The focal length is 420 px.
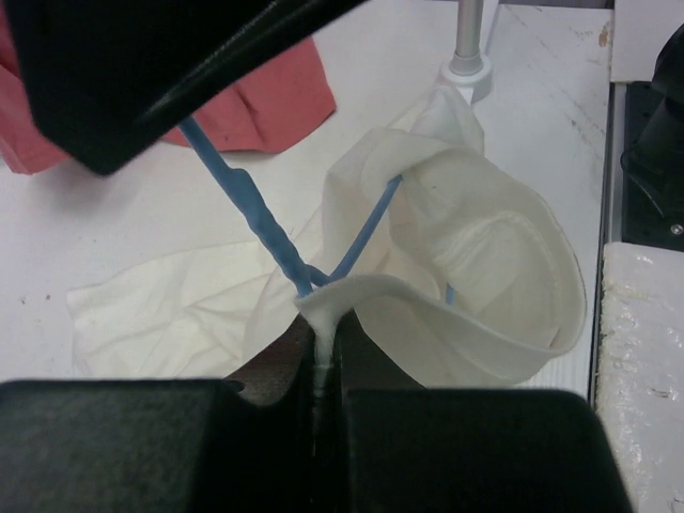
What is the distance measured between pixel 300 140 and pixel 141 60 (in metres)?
0.435

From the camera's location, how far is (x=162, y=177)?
476mm

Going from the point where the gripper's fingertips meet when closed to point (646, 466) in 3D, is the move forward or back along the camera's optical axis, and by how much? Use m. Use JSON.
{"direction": "forward", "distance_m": 0.126}

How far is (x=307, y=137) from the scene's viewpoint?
475mm

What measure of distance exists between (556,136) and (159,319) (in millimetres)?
434

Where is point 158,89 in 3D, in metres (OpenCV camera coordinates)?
(-0.026, -0.024, 0.057)

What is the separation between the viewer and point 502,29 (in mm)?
523

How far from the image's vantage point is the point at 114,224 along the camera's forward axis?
0.451 m

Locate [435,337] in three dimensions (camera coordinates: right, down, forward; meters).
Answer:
(0.030, 0.027, 0.144)

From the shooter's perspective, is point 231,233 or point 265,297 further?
point 231,233

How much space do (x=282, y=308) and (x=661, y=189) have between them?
34.8cm

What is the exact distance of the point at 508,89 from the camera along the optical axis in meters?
0.469

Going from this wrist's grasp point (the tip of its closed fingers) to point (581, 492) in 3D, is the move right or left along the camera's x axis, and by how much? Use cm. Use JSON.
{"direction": "right", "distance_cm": 2.5}

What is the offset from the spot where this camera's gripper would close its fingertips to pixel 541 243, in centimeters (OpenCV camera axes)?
(8.9, -3.1, 2.7)

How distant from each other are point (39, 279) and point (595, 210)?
55.6 centimetres

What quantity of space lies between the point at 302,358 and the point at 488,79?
459 millimetres

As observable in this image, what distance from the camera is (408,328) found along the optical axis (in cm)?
13.7

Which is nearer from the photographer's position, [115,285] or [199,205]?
[115,285]

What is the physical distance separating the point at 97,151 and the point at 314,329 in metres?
0.069

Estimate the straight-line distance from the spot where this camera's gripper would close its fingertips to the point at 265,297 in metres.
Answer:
0.235

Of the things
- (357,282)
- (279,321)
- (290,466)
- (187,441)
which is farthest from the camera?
(279,321)

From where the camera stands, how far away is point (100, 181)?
1.601 feet

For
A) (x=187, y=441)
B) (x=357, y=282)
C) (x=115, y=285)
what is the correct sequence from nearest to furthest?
(x=187, y=441) < (x=357, y=282) < (x=115, y=285)

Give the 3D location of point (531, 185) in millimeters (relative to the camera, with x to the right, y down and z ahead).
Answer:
(177, -72, 402)

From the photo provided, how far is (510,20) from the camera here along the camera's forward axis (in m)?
0.530

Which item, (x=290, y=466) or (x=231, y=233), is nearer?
(x=290, y=466)

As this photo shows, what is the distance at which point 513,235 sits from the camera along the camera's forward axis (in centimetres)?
17.8
